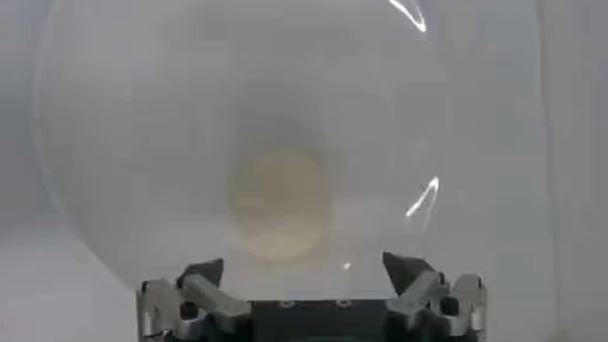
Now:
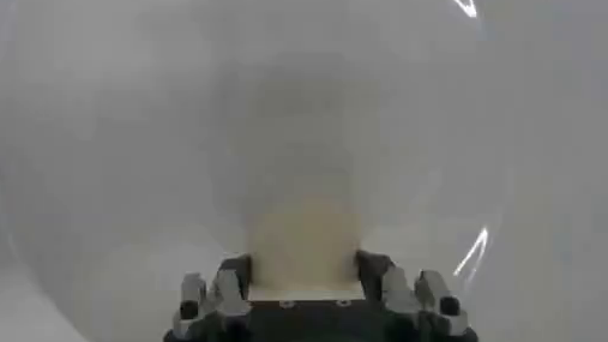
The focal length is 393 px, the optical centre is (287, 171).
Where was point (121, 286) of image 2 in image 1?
[132, 220]
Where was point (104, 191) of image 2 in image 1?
[126, 142]
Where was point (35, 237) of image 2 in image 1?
[67, 173]
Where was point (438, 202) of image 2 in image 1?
[386, 180]
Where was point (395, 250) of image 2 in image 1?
[350, 214]
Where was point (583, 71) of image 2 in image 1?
[505, 90]
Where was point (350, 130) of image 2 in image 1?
[322, 115]
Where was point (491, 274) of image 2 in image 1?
[424, 242]
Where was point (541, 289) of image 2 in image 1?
[463, 260]
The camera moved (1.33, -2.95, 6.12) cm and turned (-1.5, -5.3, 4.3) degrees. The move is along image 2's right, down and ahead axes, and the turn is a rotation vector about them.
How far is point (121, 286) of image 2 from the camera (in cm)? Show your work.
In image 1: (132, 220)
Lens distortion: small
Without the rotation = (132, 220) rotated by (1.5, 5.3, -4.3) degrees = (177, 218)
Shift in y = 218 - 286 = -68 px
Pixels from centre = 218 - 171 = 47 px
Depth = (focal length · move down - pixels from centre · move ahead) / shift = (393 · (-2.95) - 47 · 6.12) / (-68) = (-1159.35 - 287.64) / (-68) = -1446.99 / (-68) = 21.3 cm
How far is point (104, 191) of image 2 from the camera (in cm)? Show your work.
In image 1: (126, 142)
Lens distortion: small
Without the rotation = (126, 142) rotated by (1.5, 5.3, -4.3) degrees = (165, 143)
Shift in x = 165 - 104 = 61 px
Pixels from centre = 165 - 287 = -122 px
Depth = (focal length · move right - pixels from centre · move ahead) / shift = (393 · 1.33 - (-122) · 6.12) / 61 = (522.69 - (-746.64)) / 61 = 1269.33 / 61 = 20.8 cm
